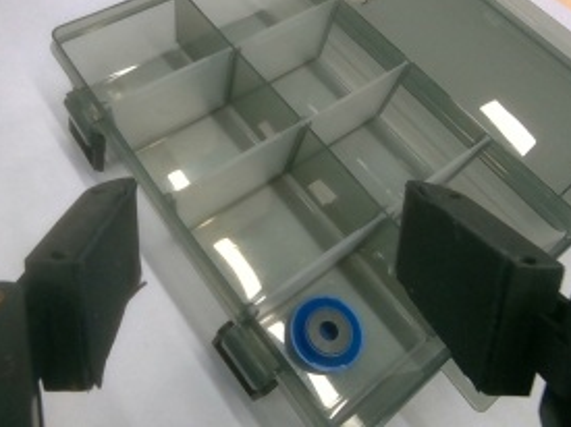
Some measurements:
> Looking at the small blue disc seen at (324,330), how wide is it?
27 millimeters
